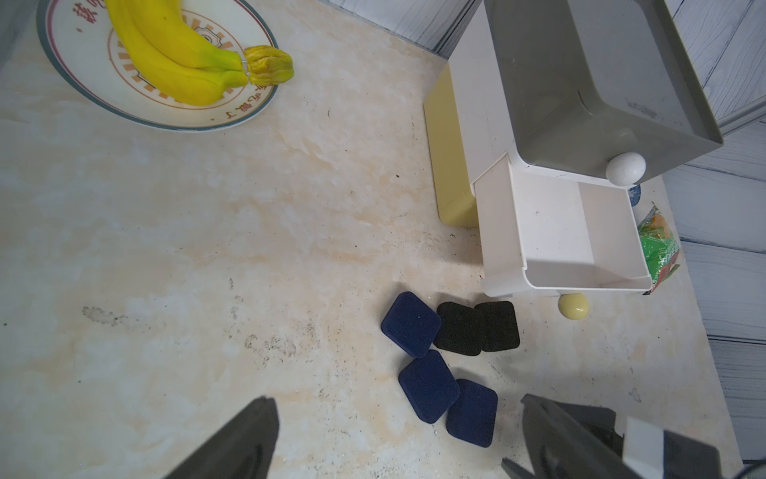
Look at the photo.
1. Needed: the hand-frame displacement taking the fingertips to the plate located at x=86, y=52. In centimetres, please. Leave out the unit. Positive means right and up and forward.
-29, 13, 24
